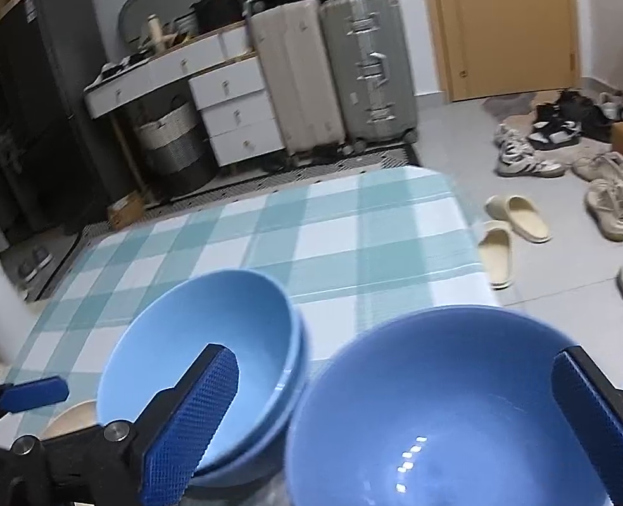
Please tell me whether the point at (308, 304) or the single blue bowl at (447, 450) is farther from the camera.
point at (308, 304)
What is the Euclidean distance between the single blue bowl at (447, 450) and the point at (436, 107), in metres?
2.213
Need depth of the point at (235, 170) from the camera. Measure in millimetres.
2051
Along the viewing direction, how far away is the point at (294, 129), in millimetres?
1789
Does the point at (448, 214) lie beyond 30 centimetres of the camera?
yes
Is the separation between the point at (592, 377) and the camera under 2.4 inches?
no
